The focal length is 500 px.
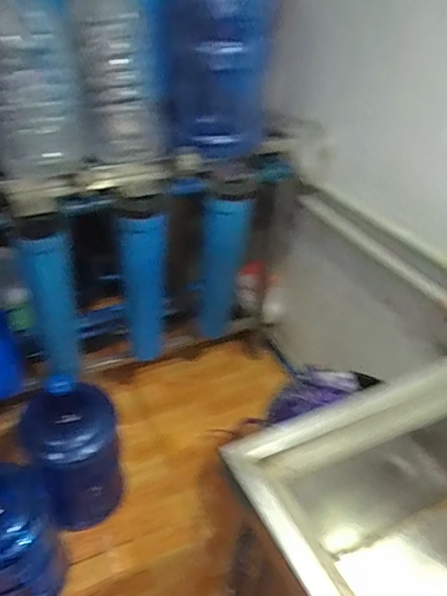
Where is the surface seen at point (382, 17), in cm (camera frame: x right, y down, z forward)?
(39.7, -69.9, 132.0)

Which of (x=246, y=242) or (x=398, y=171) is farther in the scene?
(x=246, y=242)

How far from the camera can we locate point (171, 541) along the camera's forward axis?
4.605 ft

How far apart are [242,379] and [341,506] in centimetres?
106.9

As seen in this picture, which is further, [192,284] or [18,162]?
[192,284]

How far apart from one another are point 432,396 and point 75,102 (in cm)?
95.4

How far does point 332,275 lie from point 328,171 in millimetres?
391

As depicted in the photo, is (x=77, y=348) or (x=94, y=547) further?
(x=77, y=348)

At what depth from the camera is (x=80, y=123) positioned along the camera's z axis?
117.7 centimetres

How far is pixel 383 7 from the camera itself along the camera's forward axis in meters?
1.304

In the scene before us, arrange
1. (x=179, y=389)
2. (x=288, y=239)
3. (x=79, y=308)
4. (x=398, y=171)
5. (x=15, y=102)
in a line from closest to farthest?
(x=15, y=102) → (x=398, y=171) → (x=288, y=239) → (x=179, y=389) → (x=79, y=308)

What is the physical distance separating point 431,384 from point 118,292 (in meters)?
1.574

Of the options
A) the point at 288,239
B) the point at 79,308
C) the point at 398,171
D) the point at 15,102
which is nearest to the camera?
the point at 15,102

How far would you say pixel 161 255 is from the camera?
1.911m

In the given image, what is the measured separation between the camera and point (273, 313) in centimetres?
196.8

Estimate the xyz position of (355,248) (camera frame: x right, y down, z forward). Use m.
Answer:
(0.407, -0.148, 1.573)

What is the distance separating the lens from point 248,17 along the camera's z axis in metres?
1.159

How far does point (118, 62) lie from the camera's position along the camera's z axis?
1147 millimetres

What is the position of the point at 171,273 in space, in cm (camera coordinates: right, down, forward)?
(-20.5, -9.5, 196.0)

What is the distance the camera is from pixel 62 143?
1.168 m

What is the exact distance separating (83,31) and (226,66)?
12.52 inches

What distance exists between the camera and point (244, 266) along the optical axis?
1.906 meters

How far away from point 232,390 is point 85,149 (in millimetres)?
1078
